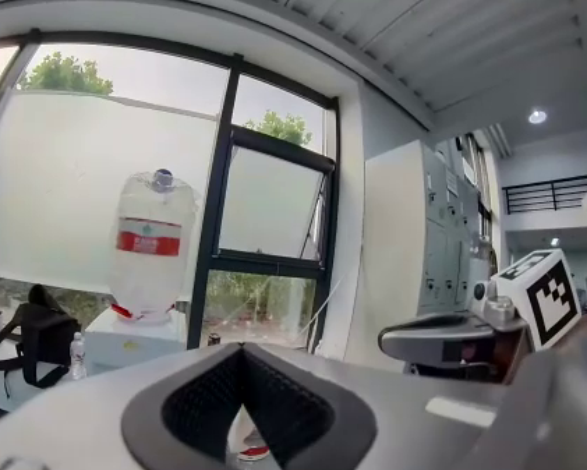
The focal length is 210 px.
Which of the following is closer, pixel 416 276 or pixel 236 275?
pixel 416 276

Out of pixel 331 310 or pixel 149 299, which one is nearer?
pixel 149 299

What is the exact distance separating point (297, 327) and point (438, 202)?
1.33 metres

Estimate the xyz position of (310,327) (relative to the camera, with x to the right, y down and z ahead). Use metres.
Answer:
(0.154, 0.735, 1.634)

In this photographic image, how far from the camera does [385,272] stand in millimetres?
1237

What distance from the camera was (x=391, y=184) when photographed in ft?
4.26

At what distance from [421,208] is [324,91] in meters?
1.38

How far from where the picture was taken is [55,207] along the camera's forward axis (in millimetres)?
725

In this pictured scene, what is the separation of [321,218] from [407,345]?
155.8 centimetres

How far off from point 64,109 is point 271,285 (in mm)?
1894

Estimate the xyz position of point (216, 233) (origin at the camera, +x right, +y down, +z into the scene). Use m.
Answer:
(-0.445, -0.010, 1.174)

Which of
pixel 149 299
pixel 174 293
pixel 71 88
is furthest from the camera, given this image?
pixel 71 88

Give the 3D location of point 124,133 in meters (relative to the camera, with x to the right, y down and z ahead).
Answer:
(-1.000, -0.657, 0.964)

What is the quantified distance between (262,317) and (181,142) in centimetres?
134.4

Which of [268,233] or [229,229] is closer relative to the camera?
[229,229]

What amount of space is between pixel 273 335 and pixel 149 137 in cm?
165.8

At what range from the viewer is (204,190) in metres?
1.23

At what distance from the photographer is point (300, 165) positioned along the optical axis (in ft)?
5.33

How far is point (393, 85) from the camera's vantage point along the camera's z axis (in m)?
1.78

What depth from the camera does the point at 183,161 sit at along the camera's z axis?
3.828 feet

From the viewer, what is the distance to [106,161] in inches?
35.65

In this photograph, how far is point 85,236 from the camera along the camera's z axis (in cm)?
83.1

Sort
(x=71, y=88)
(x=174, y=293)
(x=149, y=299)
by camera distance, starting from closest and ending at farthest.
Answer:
(x=149, y=299), (x=174, y=293), (x=71, y=88)
